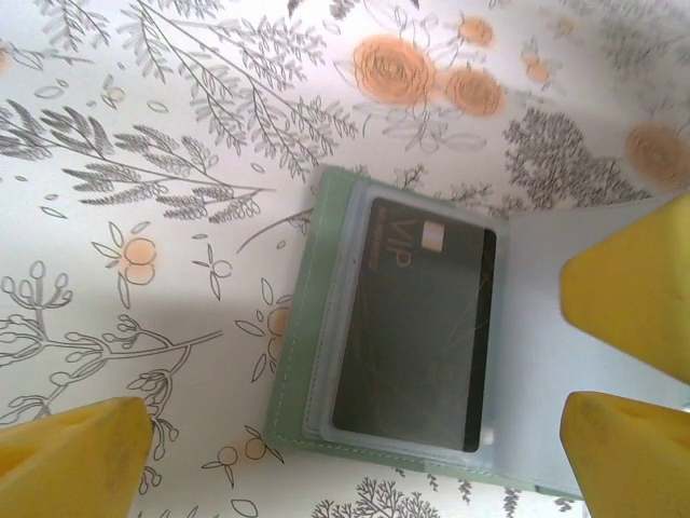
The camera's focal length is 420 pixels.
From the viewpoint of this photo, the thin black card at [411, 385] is 14.6 cm away.
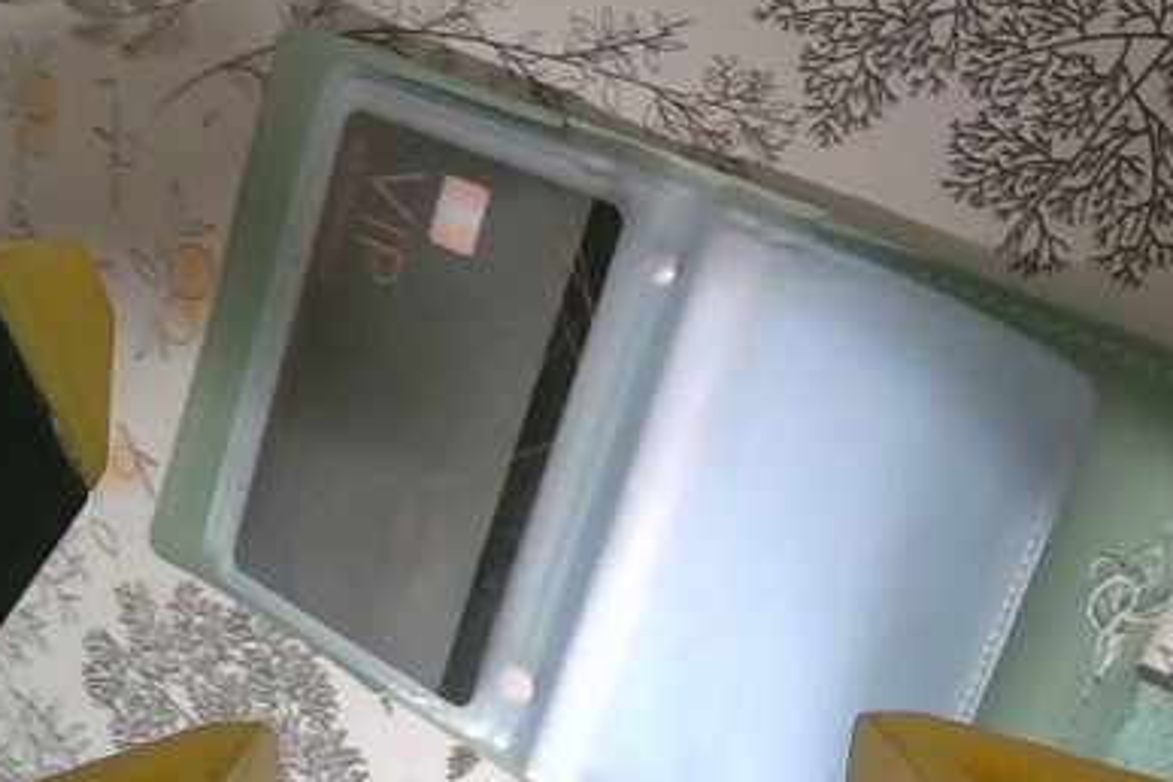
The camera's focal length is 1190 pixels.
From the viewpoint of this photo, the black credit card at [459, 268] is 18.8 cm away.
